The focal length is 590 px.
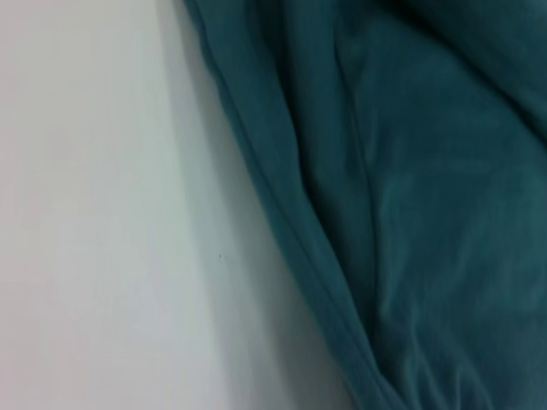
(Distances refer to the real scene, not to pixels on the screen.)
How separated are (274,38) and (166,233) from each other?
8.9cm

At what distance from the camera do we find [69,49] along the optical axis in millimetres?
190

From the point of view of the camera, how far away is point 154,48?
0.675ft

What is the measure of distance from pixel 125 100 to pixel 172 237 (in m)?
0.05

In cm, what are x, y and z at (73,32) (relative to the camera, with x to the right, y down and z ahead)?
(-6.5, -5.6, 19.3)

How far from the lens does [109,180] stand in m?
0.19

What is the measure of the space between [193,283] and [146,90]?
67 mm

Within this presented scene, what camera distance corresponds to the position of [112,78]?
19.5cm

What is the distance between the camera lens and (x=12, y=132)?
0.572 feet

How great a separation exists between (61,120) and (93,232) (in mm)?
36

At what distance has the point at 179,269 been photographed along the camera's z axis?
190 mm

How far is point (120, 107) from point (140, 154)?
0.02m

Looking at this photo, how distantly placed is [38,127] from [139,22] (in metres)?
0.05

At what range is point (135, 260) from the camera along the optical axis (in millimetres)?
183

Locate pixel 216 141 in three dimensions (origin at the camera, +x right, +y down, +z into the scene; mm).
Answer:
(-20, -22, 209)

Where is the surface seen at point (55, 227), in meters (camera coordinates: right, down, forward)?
(-0.064, 0.007, 0.174)

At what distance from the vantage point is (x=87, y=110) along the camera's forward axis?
0.617 feet

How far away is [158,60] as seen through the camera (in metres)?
0.20
